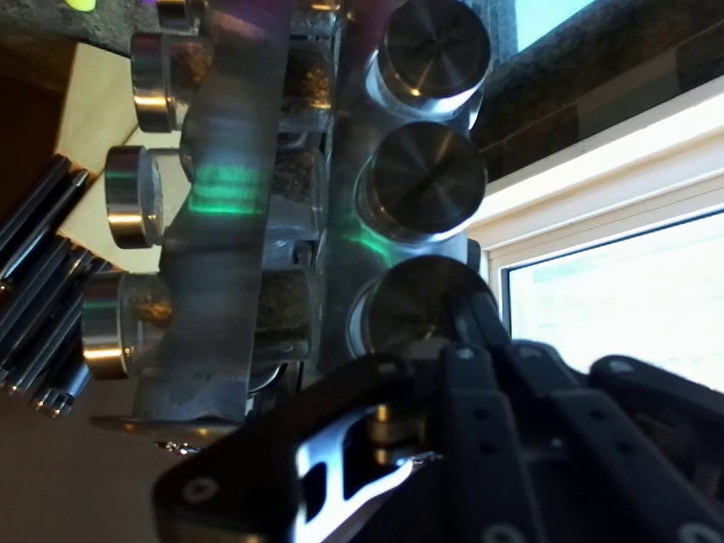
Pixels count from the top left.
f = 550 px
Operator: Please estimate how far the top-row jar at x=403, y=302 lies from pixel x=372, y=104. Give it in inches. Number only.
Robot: 4.5
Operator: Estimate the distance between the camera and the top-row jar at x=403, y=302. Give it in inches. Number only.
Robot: 6.8
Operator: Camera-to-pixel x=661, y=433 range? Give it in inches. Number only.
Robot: 4.3
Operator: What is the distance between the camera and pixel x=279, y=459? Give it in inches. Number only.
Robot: 3.6
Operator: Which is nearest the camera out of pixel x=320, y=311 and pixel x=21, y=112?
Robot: pixel x=320, y=311
